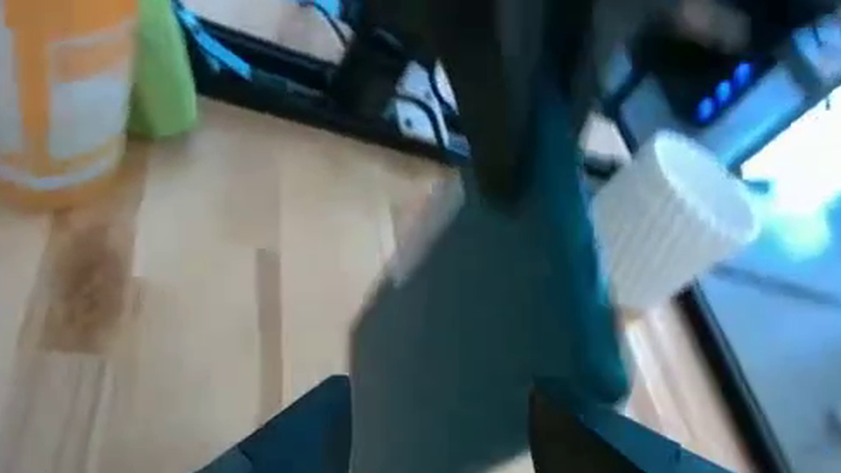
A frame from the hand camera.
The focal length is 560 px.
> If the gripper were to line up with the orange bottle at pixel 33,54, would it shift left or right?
left
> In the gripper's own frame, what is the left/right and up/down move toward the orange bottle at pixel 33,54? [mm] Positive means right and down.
-175, -76
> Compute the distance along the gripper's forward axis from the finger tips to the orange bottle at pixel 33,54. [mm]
175
